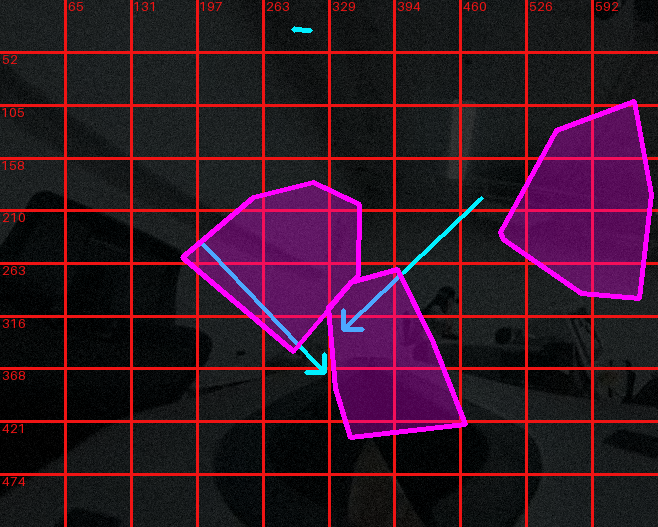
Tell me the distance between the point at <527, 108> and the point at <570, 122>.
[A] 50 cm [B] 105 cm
[A]
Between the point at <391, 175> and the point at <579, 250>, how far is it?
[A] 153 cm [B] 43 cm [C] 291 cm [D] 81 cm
[C]
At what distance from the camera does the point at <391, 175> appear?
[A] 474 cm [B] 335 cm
[B]
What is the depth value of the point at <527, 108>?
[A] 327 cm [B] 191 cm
[B]
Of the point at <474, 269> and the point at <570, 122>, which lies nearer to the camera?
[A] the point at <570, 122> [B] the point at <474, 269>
[A]
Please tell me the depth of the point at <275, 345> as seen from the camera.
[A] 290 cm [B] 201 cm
[A]
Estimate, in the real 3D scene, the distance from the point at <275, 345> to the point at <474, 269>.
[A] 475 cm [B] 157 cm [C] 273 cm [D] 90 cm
[C]
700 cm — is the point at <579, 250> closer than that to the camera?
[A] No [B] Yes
[B]
